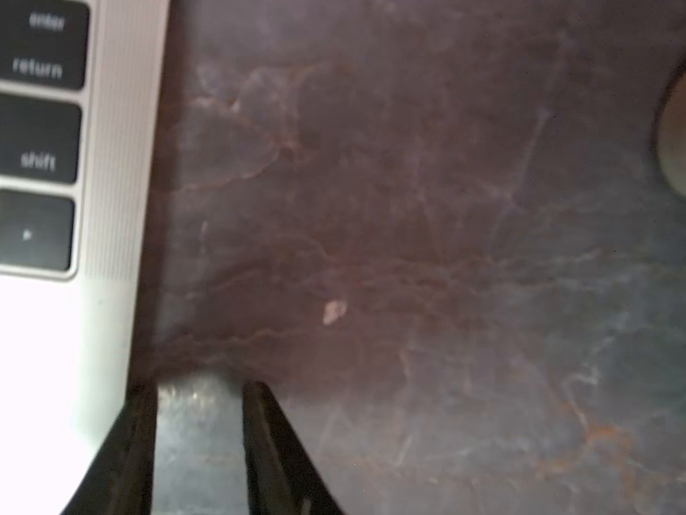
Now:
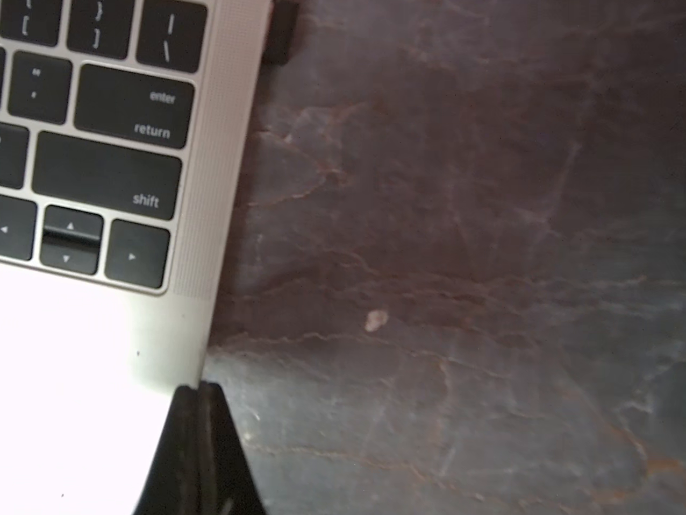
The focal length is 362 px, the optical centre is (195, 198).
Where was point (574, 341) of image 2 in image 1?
[531, 320]
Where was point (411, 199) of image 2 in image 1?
[374, 177]
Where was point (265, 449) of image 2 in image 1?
[215, 457]
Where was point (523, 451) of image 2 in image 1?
[476, 432]
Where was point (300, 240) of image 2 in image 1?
[251, 227]
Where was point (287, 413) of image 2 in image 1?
[239, 418]
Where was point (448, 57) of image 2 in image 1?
[417, 9]
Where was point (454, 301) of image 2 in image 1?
[415, 286]
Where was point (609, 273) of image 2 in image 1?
[568, 248]
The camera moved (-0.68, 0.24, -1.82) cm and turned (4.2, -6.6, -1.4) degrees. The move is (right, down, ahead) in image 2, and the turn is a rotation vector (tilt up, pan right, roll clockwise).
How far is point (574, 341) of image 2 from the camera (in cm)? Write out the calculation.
Match in image 1: (531, 320)
Lens distortion: small, but non-square pixels can throw off triangulation
Depth by eye: about 10.5 cm
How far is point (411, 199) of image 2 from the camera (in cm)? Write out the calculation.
Match in image 1: (374, 177)
Lens distortion: small
With the camera's turn undone = (374, 177) rotated by (-4.2, 6.6, 1.4) degrees = (429, 208)
Shift in x = 429 - 411 = 18 px
Pixels from centre = 429 - 195 = 234 px
Depth = (focal length * move right - pixels from centre * move ahead) / shift = (362 * (-0.68) - 234 * (-1.82)) / 18 = (-246.16 - (-425.88)) / 18 = 179.72 / 18 = 10.0 cm
